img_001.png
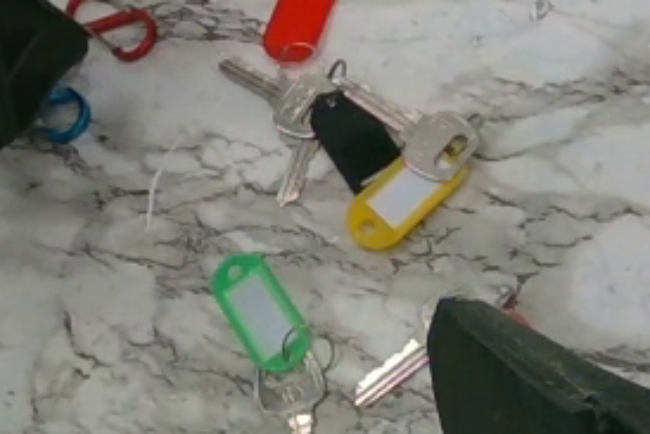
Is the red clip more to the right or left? Left
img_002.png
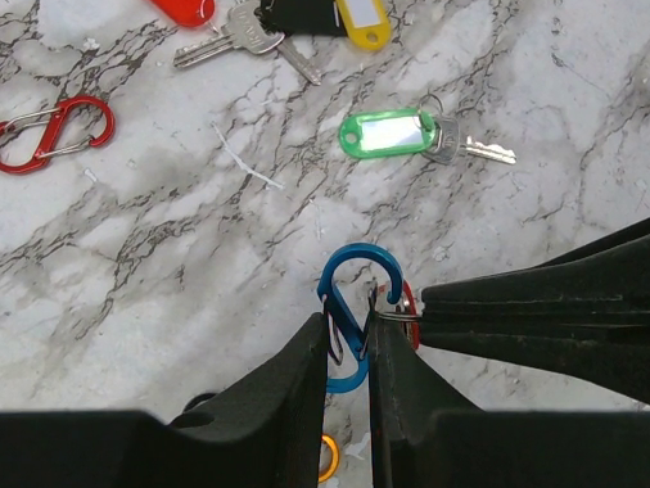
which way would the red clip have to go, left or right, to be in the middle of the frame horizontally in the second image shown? Right
